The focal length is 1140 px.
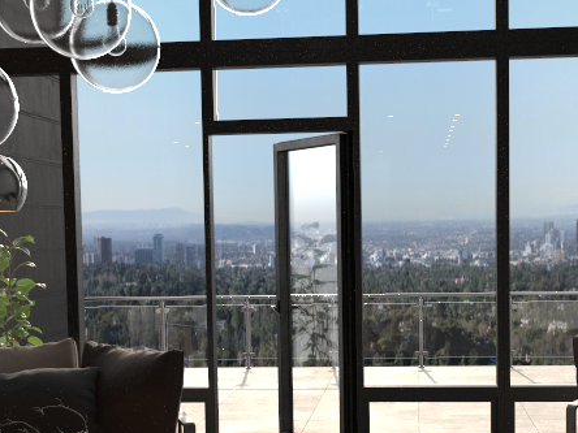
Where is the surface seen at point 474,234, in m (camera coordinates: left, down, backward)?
(-1.09, 0.11, -6.72)

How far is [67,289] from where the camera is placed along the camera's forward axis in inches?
271

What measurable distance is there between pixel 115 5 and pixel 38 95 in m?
4.45

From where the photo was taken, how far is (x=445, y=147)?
6738 mm

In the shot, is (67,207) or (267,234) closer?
(67,207)

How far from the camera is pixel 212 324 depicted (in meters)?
6.77

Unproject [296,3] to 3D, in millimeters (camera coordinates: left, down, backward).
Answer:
(-42, -1246, -6844)

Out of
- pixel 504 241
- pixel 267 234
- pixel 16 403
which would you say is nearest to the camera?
pixel 16 403

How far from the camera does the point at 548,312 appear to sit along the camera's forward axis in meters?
6.66

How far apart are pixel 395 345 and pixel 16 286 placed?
2.35m

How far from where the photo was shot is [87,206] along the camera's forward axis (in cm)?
697

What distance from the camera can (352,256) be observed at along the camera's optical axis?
6.79m

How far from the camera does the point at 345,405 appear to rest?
22.2 feet

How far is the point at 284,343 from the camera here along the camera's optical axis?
7.46 metres

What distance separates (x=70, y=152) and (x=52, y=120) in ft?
0.89

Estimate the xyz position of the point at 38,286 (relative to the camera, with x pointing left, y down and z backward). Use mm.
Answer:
(1543, 435, -7003)

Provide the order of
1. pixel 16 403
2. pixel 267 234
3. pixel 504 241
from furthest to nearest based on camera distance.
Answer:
pixel 267 234 > pixel 504 241 > pixel 16 403

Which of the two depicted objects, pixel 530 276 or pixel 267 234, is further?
pixel 267 234

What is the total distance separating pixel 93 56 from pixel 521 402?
4.54 metres

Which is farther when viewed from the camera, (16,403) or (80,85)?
(80,85)

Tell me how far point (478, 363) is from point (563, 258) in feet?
2.59

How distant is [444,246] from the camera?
6.73 metres

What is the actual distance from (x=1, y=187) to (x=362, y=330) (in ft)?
9.97
